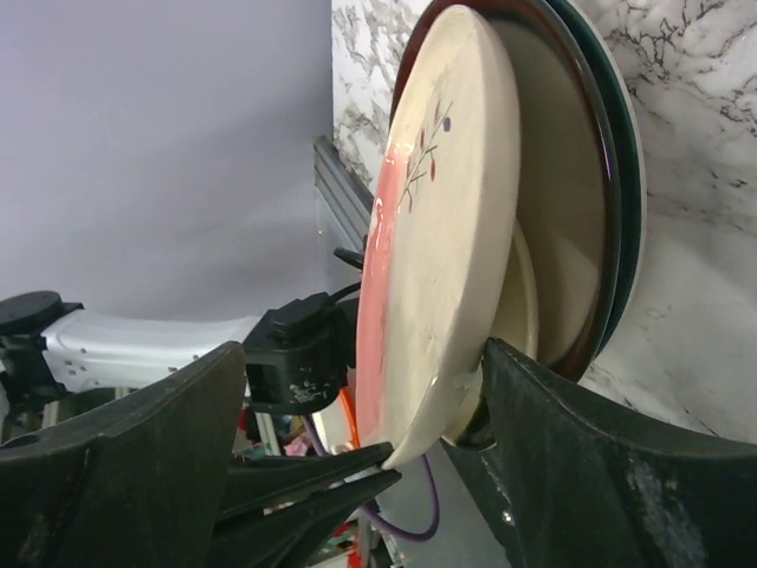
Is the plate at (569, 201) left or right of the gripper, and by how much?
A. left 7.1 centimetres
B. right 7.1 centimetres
B.
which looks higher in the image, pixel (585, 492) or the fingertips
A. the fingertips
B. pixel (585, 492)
A.
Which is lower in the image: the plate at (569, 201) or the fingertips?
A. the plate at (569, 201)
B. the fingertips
B.
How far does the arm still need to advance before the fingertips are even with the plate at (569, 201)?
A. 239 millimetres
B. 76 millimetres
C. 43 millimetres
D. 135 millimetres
C.
